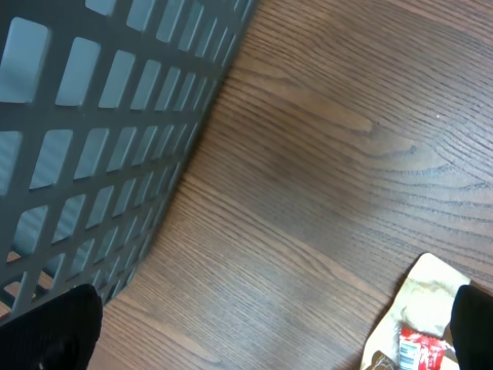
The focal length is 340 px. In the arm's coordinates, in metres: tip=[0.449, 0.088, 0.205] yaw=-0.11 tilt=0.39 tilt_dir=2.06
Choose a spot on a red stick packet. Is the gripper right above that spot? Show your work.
Red stick packet: at (421, 347)
Going straight down, the gripper lands at: (323, 193)
Error right in the picture ≈ 0.091 m
Error up in the picture ≈ -0.135 m
Picture right, in the arm's axes = (cos(yaw), sin(yaw)) = (cos(-0.11), sin(-0.11)) = (0.994, -0.110)
Picture up, in the arm's axes = (-sin(yaw), cos(yaw)) = (0.110, 0.994)
Move = error right · picture right + error up · picture up = 0.091 · (0.994, -0.110) + (-0.135) · (0.110, 0.994) = (0.076, -0.144) m
Target = tip + move = (0.449, 0.088) + (0.076, -0.144) = (0.525, -0.056) m
Distance to move = √(0.076² + (-0.144)²) = 0.163 m
Lined up (within 0.02 m)? 0.163 ≥ 0.02, so no
